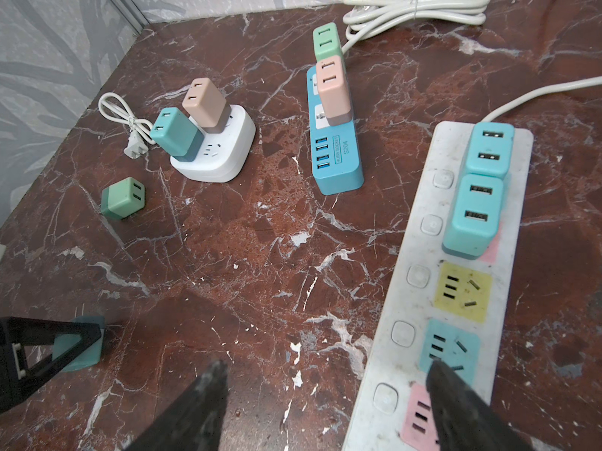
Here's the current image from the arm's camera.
Input: Viewed in portrait after an anticlockwise quarter-turn, does the plug @ (x=85, y=348) lie toward the bottom or top?
Output: Bottom
Input: Suppose the picture is rotated 180 degrees. Which side of the gripper would the plug @ (x=85, y=348) then be on, left or right?
Output: Right
Input: Where should a robot be, right or left of the white power strip @ (x=410, y=304), to pull it away from the side edge of the picture it's nearest?
Output: Left
